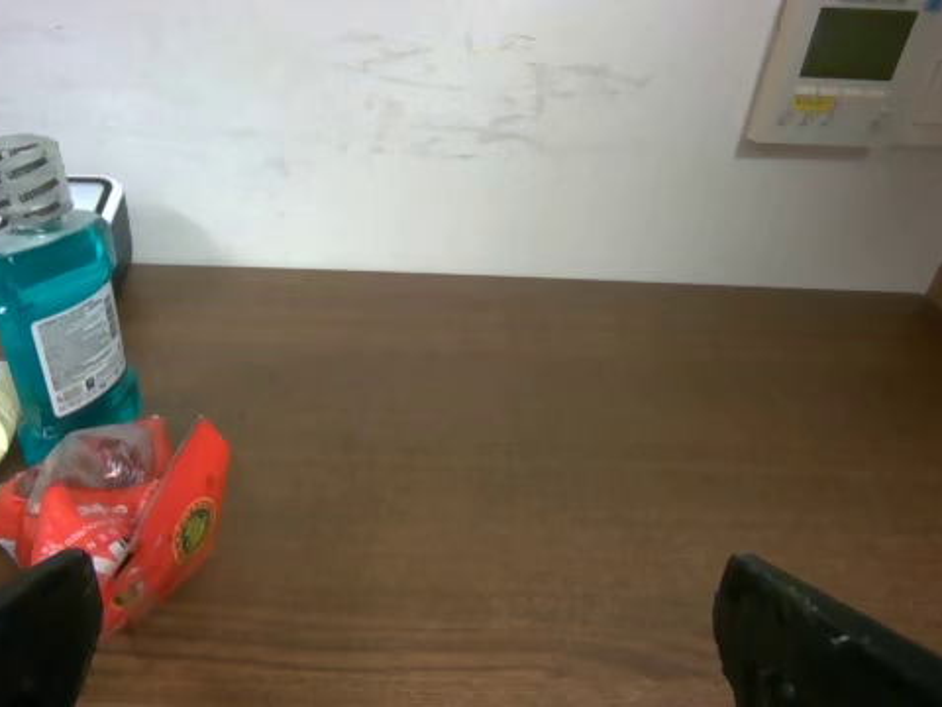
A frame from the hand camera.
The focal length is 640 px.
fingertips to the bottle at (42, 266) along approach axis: 8.5 inches.
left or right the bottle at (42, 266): Left.
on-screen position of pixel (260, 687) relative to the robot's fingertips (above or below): Below.
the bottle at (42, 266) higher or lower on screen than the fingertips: Higher.
